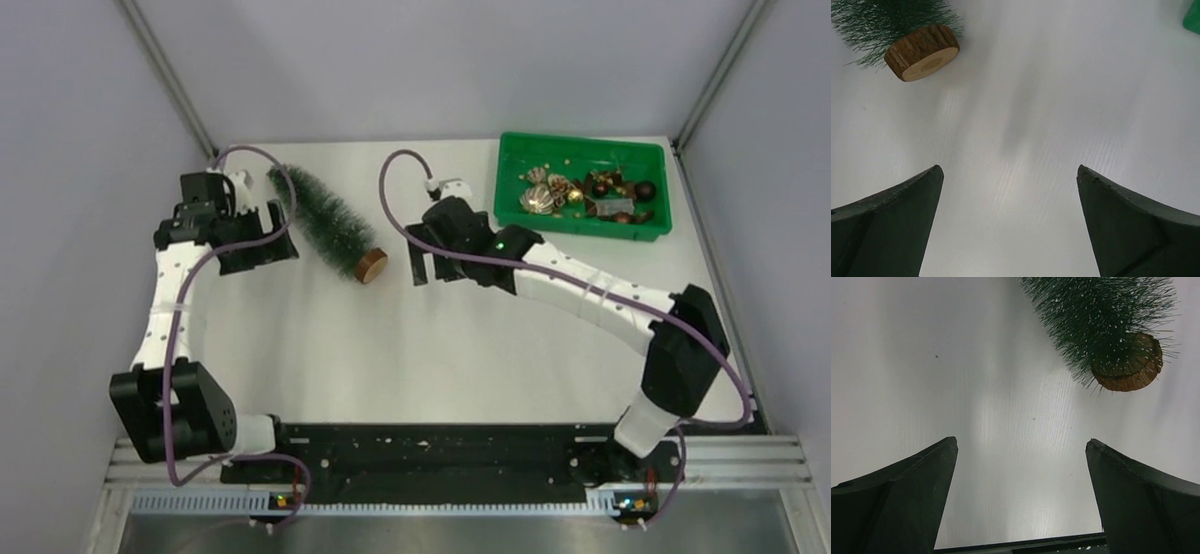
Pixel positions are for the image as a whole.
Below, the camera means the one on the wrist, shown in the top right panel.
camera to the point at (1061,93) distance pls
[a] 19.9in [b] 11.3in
[b] 11.3in

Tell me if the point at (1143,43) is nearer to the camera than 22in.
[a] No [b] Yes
[b] Yes

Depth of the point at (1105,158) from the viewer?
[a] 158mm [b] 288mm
[b] 288mm

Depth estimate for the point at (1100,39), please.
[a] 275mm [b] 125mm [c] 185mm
[a] 275mm

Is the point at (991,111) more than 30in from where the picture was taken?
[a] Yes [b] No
[b] No

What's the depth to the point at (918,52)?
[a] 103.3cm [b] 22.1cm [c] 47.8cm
[b] 22.1cm

